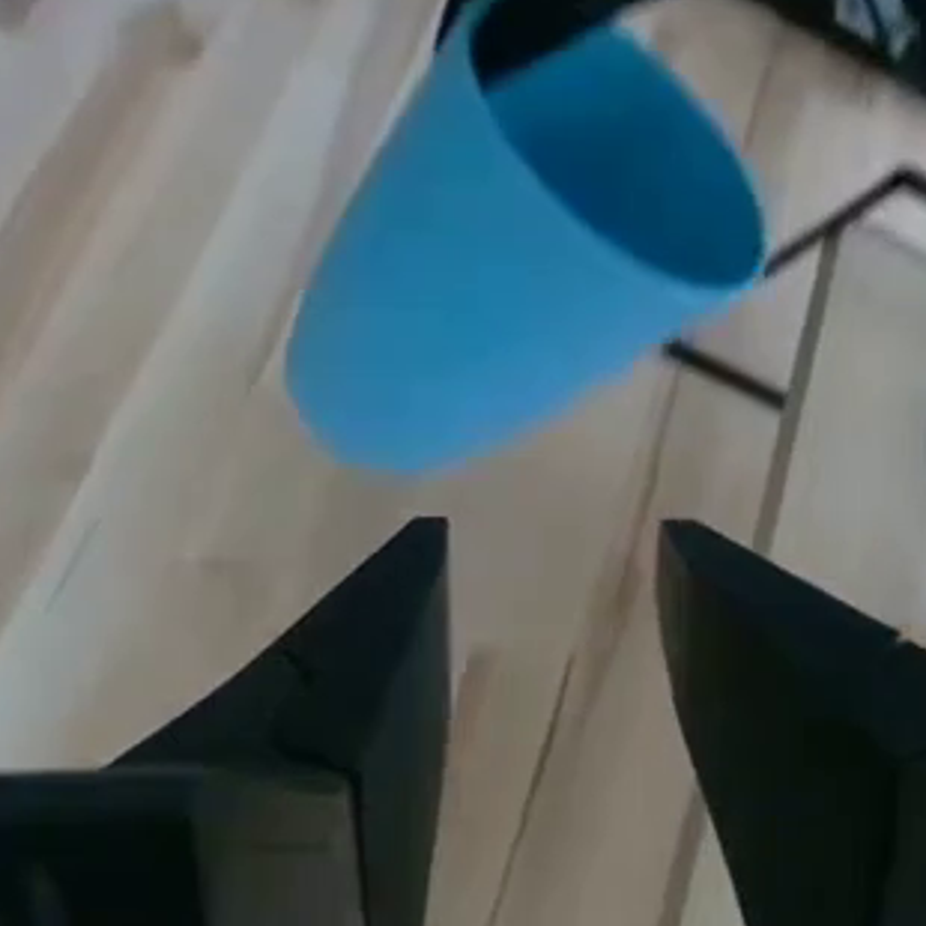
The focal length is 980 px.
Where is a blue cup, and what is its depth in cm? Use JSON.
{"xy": [545, 237], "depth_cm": 16.6}
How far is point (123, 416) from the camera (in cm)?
40.3
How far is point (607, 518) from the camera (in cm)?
45.9
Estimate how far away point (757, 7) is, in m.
0.58
